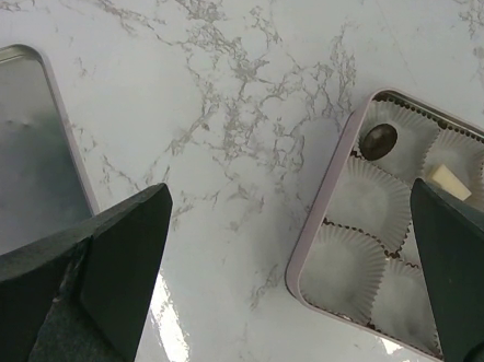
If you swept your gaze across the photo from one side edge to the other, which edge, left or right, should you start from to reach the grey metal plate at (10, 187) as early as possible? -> Left.
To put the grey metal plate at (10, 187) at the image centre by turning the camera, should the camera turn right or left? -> Left.
